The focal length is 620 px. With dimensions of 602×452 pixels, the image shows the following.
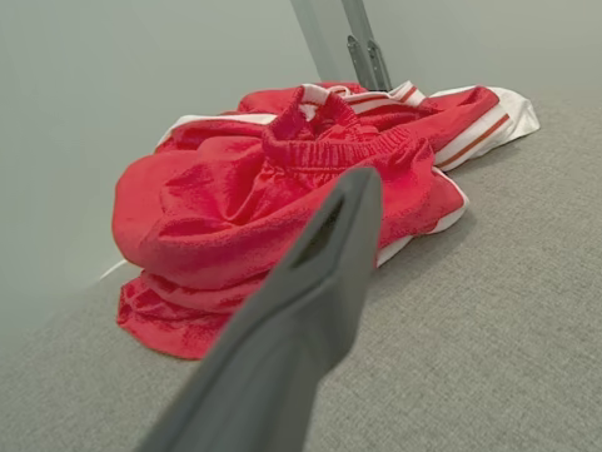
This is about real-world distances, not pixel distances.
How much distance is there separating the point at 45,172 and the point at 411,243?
622mm

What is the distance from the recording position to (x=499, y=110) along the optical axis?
39.7cm

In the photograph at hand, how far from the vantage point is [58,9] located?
799 mm

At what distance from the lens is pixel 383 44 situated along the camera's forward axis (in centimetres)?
120.9

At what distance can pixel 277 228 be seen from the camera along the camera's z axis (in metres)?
0.328

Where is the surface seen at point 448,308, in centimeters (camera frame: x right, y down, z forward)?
(7.3, 4.2, 30.9)

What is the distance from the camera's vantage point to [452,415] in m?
0.260

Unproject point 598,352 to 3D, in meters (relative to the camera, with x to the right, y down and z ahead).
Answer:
(0.123, 0.056, 0.248)

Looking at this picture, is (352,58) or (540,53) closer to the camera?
(540,53)

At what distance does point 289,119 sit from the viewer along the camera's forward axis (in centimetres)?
40.5

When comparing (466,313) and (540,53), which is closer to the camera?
(466,313)

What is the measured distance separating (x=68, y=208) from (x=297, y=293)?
85.5 cm

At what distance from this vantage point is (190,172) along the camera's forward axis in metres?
0.377

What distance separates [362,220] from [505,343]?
0.201m

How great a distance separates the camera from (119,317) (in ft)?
1.420

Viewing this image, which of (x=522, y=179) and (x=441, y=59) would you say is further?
(x=441, y=59)

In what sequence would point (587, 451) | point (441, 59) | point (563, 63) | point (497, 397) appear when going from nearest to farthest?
point (587, 451), point (497, 397), point (563, 63), point (441, 59)

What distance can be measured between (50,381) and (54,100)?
507mm

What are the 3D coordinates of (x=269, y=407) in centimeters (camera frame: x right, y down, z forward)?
(-0.3, 2.0, 7.6)

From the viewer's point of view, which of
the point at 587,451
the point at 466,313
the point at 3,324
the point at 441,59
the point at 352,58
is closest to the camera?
the point at 587,451

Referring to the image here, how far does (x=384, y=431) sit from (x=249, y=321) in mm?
205

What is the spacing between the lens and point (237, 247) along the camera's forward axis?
0.337 metres

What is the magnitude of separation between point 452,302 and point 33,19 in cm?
67.4
